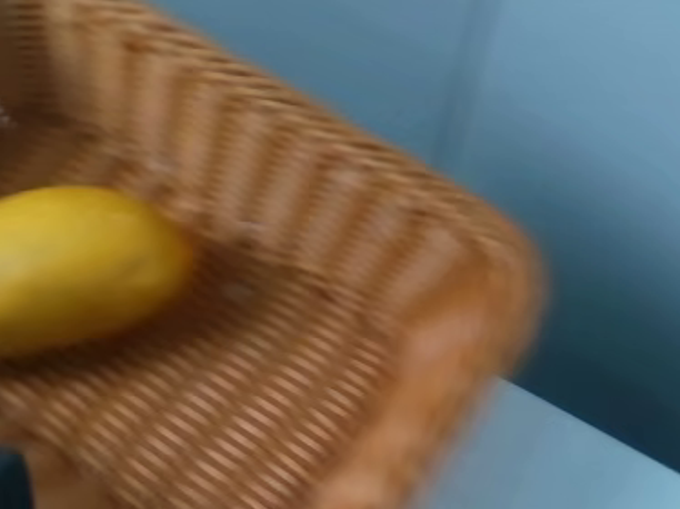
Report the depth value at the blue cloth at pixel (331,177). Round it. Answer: not found
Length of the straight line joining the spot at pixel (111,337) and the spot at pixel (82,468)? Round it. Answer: 6 cm
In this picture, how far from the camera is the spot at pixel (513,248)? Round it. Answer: 45 cm
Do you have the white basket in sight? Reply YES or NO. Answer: NO
